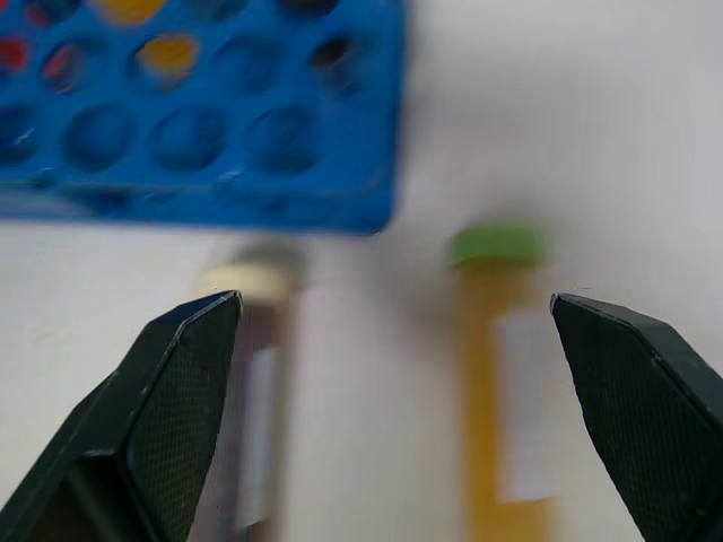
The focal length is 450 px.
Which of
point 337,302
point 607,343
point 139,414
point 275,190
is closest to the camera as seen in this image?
point 139,414

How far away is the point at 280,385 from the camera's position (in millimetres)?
177

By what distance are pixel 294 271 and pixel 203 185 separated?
5.4cm

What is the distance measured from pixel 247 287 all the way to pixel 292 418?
0.186 ft

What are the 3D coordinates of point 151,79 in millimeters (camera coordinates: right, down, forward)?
(-75, -70, 160)

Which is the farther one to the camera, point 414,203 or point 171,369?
point 414,203

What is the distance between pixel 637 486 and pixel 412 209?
0.132m

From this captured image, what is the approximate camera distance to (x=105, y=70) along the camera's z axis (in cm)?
16.3

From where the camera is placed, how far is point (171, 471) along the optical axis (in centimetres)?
6.5

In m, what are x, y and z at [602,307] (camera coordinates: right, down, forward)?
(0.047, 0.007, 0.085)

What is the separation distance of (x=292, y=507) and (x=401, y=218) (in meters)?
0.121

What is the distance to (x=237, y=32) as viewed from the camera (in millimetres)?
158

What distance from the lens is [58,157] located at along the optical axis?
0.159 meters

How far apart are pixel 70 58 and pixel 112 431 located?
16.7 cm

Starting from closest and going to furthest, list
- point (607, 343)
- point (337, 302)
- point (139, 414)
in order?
point (139, 414) < point (607, 343) < point (337, 302)

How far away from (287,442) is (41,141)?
14.5cm

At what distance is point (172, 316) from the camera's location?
0.249 ft

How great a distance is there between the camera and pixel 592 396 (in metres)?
0.085

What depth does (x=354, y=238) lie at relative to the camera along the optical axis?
0.618 feet

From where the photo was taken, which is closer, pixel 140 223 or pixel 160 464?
pixel 160 464

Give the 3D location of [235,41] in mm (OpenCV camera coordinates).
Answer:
(-44, -82, 158)

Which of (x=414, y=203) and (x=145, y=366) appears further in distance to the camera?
(x=414, y=203)

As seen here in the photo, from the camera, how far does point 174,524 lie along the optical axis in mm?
65
